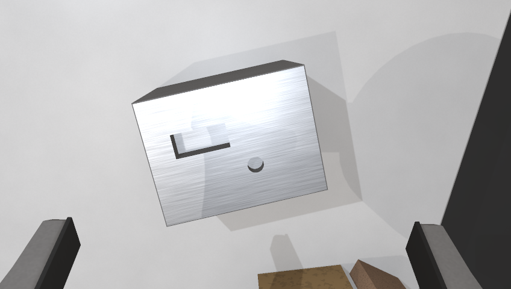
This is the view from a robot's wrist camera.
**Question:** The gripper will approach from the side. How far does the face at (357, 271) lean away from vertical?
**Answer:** 0 deg

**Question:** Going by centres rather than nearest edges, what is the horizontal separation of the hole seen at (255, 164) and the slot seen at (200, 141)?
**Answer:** 1.1 in

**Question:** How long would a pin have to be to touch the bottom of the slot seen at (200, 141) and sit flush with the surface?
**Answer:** 0.4 in

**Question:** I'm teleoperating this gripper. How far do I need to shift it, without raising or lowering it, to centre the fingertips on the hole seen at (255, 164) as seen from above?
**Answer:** 0.4 in

